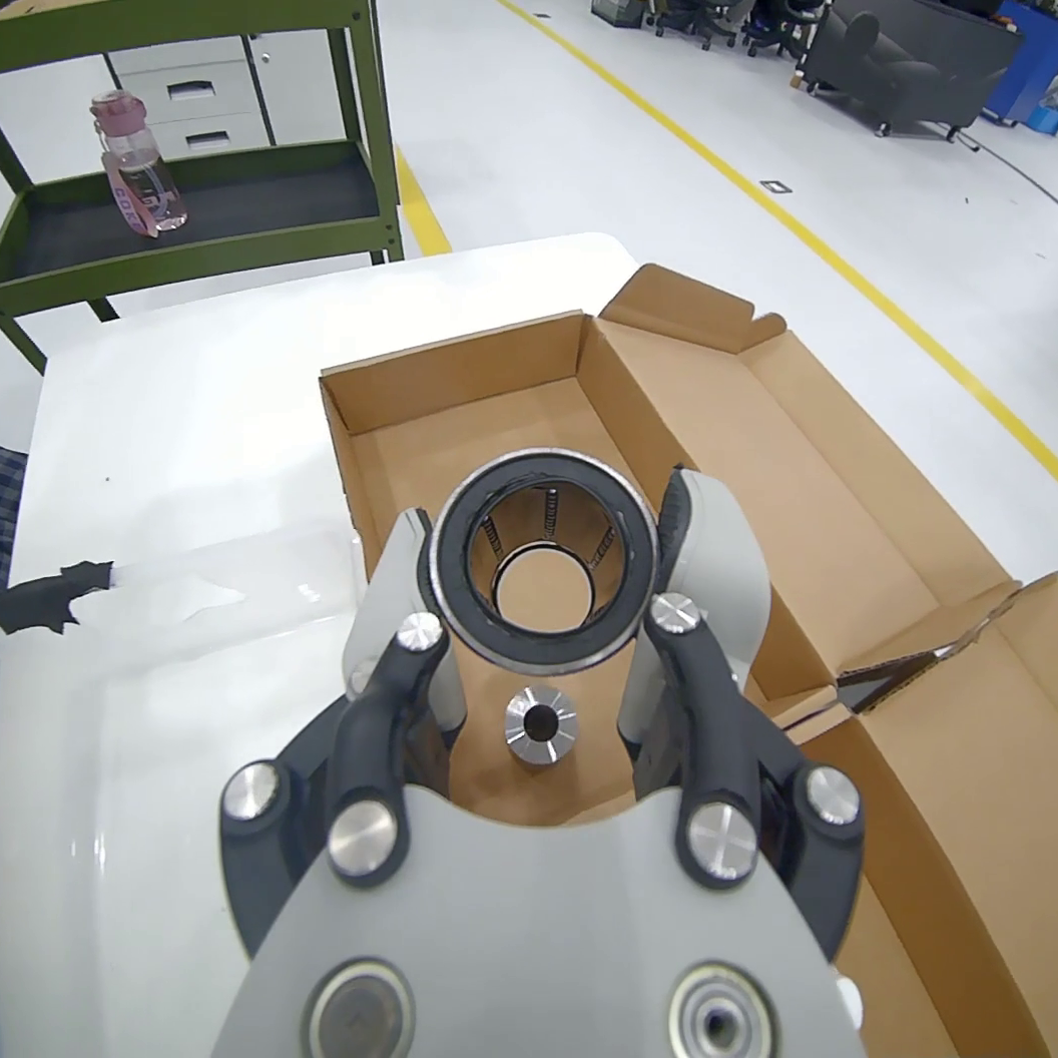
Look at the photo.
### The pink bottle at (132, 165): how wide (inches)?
Around 3.8 inches.

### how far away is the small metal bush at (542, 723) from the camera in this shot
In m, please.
Around 0.242 metres.

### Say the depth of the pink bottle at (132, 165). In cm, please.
Around 75.9 centimetres.

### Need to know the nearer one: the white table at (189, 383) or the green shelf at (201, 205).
The white table.

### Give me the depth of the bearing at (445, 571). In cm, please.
Around 10.4 centimetres.

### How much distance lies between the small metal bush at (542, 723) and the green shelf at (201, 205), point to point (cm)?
Around 115.8 centimetres.

